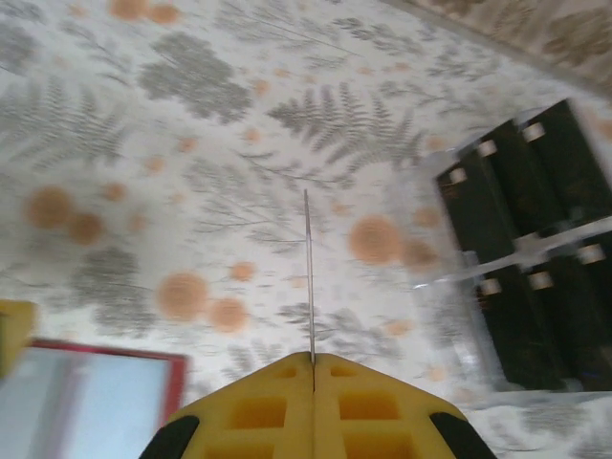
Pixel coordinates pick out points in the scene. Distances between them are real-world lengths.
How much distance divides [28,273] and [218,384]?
0.607 feet

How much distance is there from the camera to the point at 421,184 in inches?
14.07

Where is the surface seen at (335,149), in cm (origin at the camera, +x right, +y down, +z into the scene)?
(2.6, -7.7, 36.3)

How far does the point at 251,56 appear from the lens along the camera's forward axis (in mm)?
392

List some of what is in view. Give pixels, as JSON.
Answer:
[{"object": "clear plastic rack", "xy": [449, 287]}]

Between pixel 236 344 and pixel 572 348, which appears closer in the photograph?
pixel 572 348

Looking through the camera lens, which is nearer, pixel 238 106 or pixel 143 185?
pixel 143 185

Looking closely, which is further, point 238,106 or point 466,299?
point 238,106

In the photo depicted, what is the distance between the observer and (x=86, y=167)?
341mm

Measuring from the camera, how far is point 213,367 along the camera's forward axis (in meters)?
0.29

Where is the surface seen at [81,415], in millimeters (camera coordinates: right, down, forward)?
(-170, 140, 277)

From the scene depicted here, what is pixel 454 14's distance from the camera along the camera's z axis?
438 millimetres

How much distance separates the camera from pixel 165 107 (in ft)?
1.20

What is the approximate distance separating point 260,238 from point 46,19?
0.33 meters

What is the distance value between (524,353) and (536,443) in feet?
0.30

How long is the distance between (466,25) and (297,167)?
0.919ft

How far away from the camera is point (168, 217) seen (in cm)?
33.1

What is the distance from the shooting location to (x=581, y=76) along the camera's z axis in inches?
16.40
